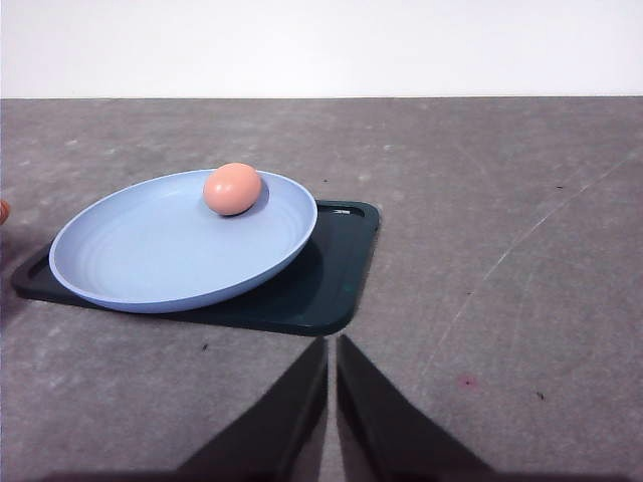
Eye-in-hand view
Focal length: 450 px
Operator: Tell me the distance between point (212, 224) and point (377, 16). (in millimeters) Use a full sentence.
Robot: The segment joining point (212, 224) and point (377, 16) has a length of 428 millimeters.
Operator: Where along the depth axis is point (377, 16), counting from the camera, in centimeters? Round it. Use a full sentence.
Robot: The distance from the camera to point (377, 16) is 65 centimeters.
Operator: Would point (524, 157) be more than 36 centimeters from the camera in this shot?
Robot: Yes
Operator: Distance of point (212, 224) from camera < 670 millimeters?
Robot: Yes
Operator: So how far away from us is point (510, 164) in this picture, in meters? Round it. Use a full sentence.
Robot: The distance from the camera to point (510, 164) is 0.48 meters.
